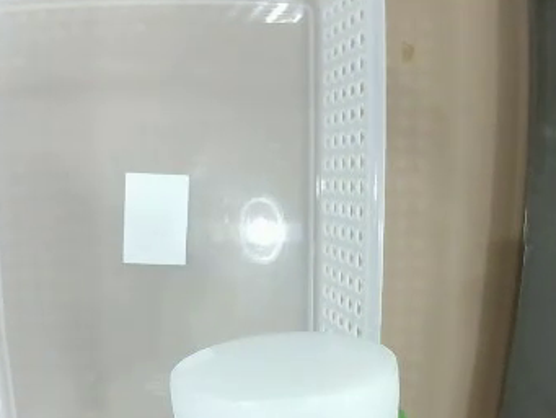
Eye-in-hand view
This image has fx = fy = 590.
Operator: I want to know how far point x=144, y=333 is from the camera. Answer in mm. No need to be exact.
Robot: 326 millimetres
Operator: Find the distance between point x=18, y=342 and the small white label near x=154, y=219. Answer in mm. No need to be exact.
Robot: 107 millimetres
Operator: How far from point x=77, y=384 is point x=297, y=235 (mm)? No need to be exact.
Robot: 155 millimetres
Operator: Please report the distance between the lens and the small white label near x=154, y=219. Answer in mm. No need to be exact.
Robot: 323 millimetres
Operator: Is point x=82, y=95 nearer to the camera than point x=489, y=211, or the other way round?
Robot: Point x=82, y=95
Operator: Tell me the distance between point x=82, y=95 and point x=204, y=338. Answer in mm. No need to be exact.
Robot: 154 millimetres
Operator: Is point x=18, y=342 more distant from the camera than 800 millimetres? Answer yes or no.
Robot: No
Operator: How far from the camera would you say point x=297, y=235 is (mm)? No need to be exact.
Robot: 340 millimetres
